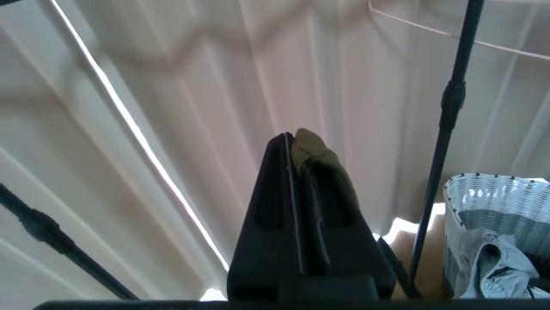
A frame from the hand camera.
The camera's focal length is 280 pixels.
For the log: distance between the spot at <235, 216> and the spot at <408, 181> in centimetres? 59.5 cm.
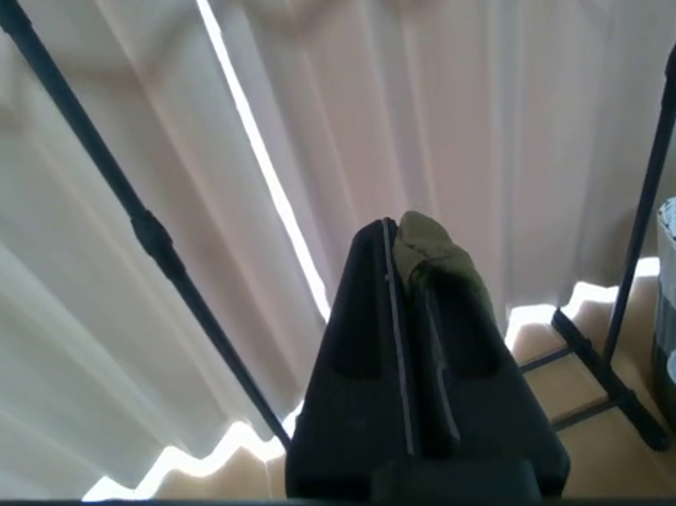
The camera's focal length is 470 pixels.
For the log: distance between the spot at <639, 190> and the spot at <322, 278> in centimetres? 75.6 cm.
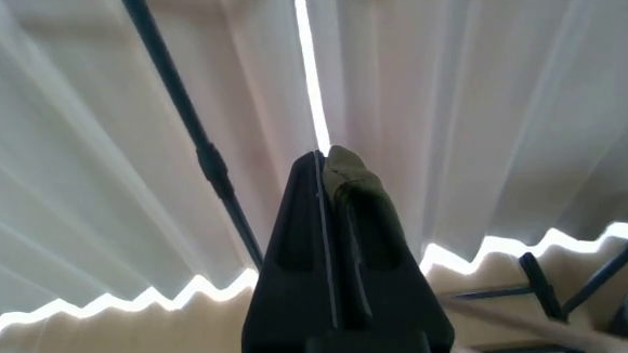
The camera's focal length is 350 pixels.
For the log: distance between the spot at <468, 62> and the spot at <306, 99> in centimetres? 29.6 cm.
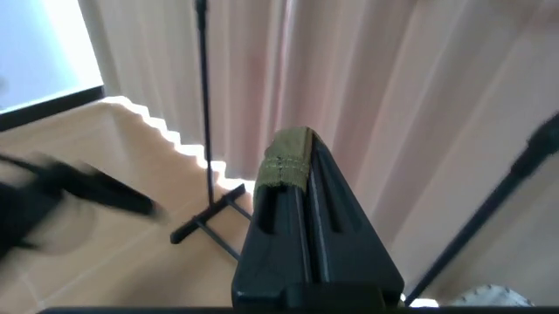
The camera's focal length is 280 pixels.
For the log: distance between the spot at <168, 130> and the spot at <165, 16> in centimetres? 56.5 cm.
